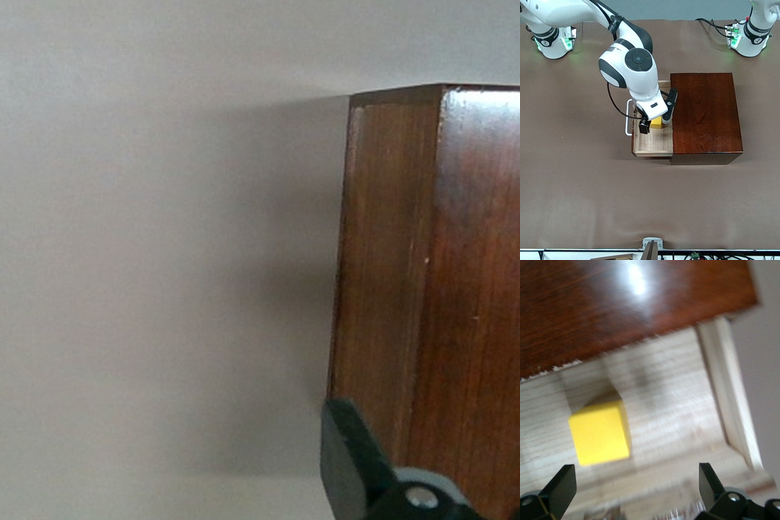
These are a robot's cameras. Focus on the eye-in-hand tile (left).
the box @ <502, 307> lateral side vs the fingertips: Right
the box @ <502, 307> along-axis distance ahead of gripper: 22.4cm
